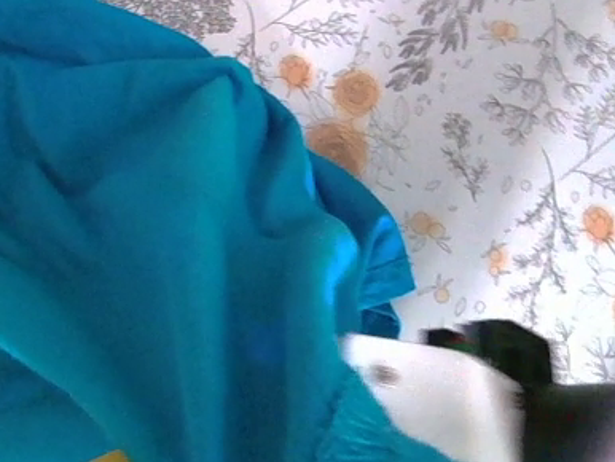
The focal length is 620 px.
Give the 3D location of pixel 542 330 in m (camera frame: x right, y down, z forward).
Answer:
(0.132, 0.056, 0.368)

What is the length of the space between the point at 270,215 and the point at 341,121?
0.340 ft

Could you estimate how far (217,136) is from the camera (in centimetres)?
29.8

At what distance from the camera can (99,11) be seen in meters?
0.34

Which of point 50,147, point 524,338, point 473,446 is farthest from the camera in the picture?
point 50,147

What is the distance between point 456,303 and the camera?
1.193 feet

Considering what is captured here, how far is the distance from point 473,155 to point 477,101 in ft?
0.12

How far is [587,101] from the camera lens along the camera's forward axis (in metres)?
0.40

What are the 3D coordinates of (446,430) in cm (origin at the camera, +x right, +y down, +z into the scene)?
(3.6, 5.2, 17.0)

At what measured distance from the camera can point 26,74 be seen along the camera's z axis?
32.4 centimetres

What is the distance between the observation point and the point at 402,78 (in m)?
0.39

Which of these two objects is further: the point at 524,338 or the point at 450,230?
the point at 450,230

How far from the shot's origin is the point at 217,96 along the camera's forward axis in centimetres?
31.8

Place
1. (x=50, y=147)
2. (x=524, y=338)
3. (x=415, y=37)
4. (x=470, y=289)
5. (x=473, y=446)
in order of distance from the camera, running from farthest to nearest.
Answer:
(x=415, y=37) > (x=470, y=289) > (x=50, y=147) > (x=524, y=338) > (x=473, y=446)

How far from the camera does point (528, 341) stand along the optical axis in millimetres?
242

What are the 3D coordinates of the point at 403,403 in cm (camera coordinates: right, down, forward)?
(2.5, 4.5, 16.6)

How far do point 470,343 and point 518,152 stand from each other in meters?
0.20

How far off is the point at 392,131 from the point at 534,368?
0.18 metres

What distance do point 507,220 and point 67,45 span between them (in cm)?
27.4

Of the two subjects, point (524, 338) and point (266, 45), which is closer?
point (524, 338)

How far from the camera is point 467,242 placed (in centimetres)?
37.1

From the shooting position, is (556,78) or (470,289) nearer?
(470,289)

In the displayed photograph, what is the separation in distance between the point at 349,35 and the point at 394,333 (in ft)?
0.60
